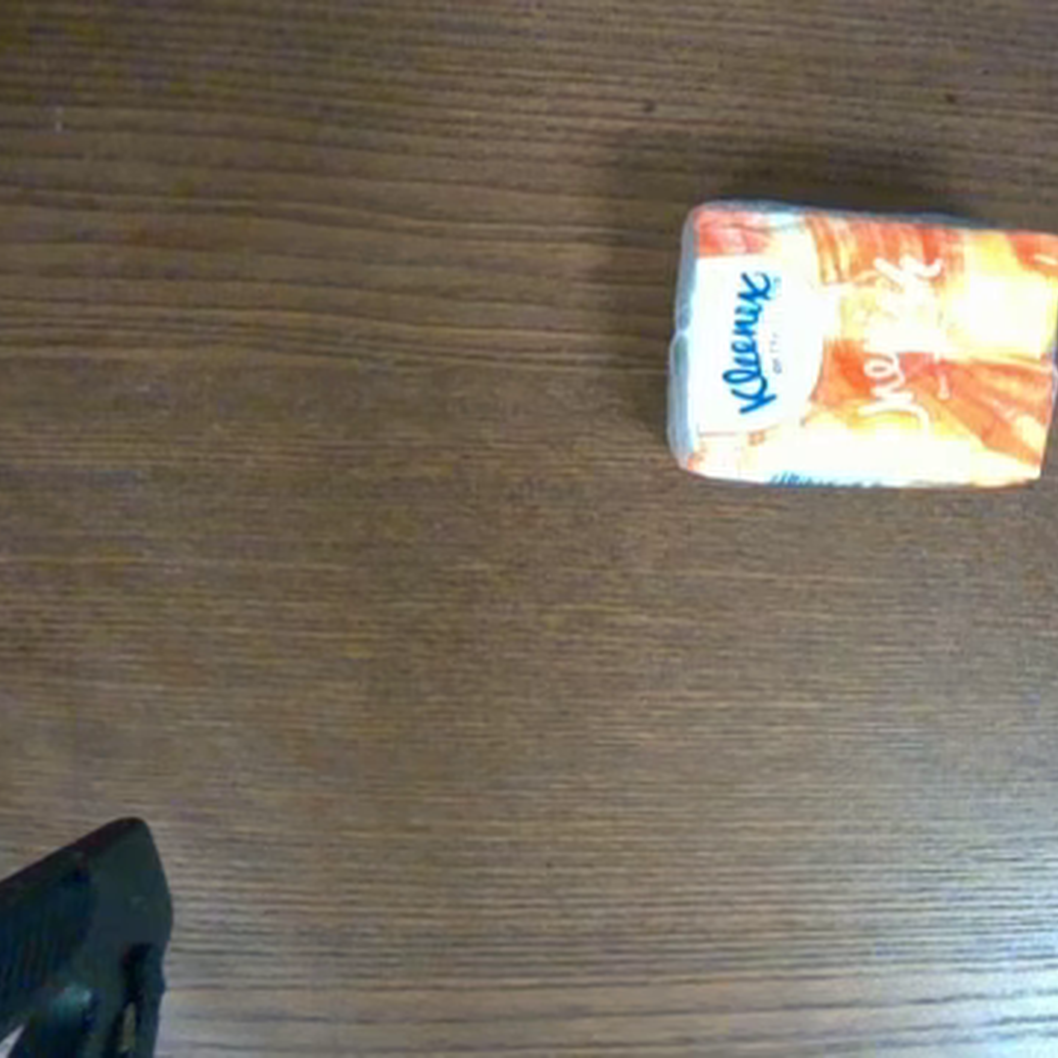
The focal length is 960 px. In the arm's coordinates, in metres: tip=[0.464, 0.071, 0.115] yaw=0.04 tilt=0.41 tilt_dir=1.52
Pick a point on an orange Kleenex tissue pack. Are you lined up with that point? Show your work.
Orange Kleenex tissue pack: at (865, 371)
Where the gripper would land: (617, 652)
Error right in the picture ≈ 0.047 m
Error up in the picture ≈ 0.060 m
Picture right, in the arm's axes = (cos(yaw), sin(yaw)) = (cos(0.04), sin(0.04)) = (0.999, 0.040)
Picture up, in the arm's axes = (-sin(yaw), cos(yaw)) = (-0.040, 0.999)
Move = error right * picture right + error up * picture up = 0.047 * (0.999, 0.040) + 0.060 * (-0.040, 0.999) = (0.045, 0.062) m
Goal = tip + move = (0.464, 0.071) + (0.045, 0.062) = (0.509, 0.133) m
Length of the move = sqrt(0.045^2 + 0.062^2) = 0.077 m
Lined up (within 0.02 m)? 0.077 >= 0.02, so no
